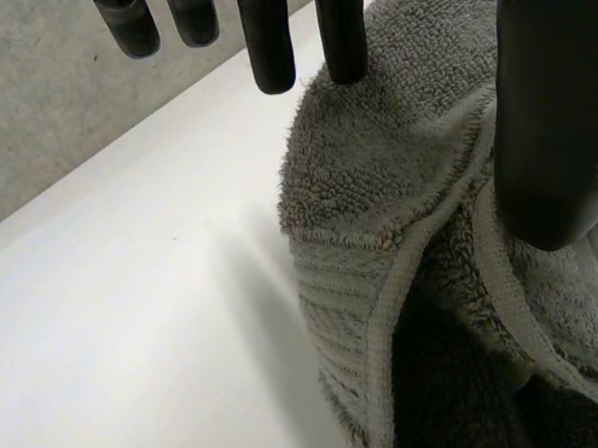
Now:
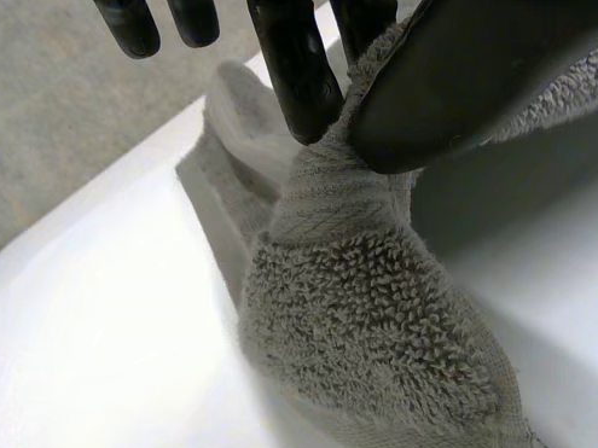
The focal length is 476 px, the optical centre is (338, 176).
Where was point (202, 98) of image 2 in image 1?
[148, 120]
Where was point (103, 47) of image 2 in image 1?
[43, 72]
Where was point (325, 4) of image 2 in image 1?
hidden
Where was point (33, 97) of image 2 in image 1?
out of view
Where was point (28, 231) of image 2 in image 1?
out of view
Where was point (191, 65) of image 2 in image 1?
[134, 90]
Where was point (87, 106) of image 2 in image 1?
[27, 129]
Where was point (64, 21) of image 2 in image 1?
[3, 47]
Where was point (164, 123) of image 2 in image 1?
[107, 146]
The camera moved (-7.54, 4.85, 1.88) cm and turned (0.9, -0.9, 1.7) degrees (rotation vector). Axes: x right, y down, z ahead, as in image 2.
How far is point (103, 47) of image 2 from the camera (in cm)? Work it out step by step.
In image 1: (43, 72)
Lens distortion: small
With the camera's turn undone = (43, 72) rotated by (-0.9, 0.9, -1.7) degrees = (51, 89)
Shift in x = 51 - 103 = -52 px
Pixels from centre = 51 - 338 = -287 px
Depth = (focal length * move right - pixels from centre * move ahead) / shift = (476 * (-7.54) - (-287) * 1.88) / (-52) = (-3589.04 - (-539.56)) / (-52) = -3049.48 / (-52) = 58.6 cm
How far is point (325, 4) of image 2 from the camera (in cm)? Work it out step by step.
In image 1: hidden, so can't triangulate
Estimated depth ≈ 69.4 cm
